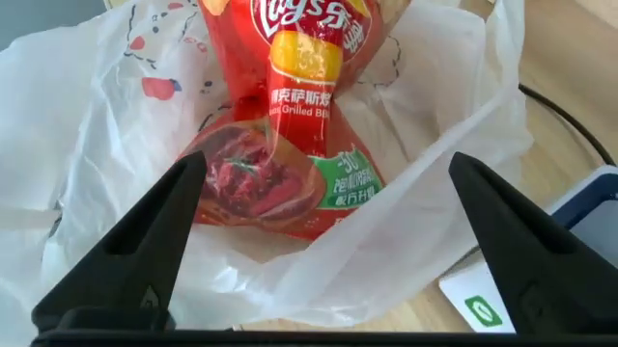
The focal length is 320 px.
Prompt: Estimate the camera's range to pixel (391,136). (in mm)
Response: 278 millimeters or so.

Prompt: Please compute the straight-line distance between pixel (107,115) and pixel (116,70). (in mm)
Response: It's about 31 millimeters.

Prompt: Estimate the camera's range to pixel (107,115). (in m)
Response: Roughly 0.205 meters.

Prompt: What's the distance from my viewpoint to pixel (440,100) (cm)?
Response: Depth: 26.5 centimeters.

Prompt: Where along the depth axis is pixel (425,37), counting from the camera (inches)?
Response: Pixel (425,37) sits about 10.5 inches away.

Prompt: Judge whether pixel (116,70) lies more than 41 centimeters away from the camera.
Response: nope

